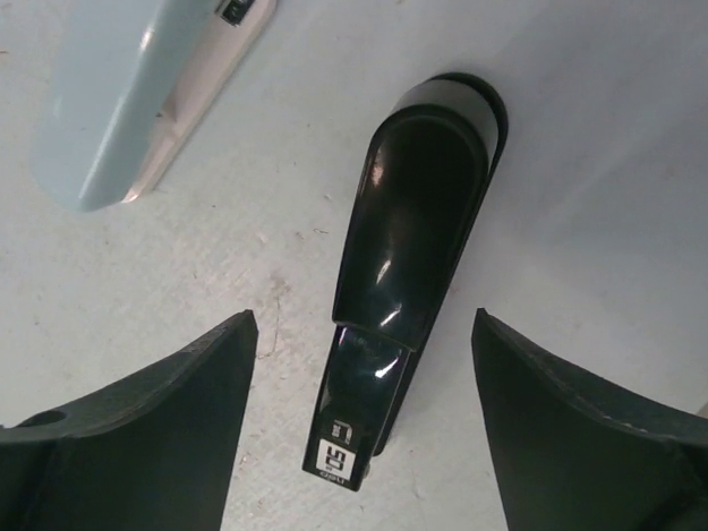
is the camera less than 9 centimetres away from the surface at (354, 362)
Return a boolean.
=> false
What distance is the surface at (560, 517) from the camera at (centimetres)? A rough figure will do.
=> approximately 8 centimetres
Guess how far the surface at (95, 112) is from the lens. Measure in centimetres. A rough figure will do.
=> approximately 15 centimetres
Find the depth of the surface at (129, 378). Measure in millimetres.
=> approximately 95 millimetres
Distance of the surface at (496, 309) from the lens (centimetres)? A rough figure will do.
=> approximately 18 centimetres
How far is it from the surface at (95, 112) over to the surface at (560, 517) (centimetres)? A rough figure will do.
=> approximately 16 centimetres
